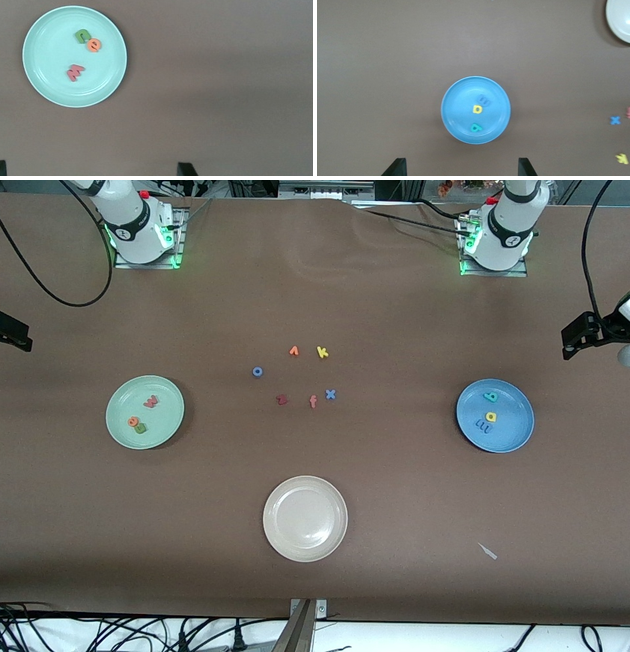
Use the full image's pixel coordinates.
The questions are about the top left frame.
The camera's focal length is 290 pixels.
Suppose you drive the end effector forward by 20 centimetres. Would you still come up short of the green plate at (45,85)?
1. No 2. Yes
2.
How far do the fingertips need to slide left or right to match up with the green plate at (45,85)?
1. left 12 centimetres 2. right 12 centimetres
1.
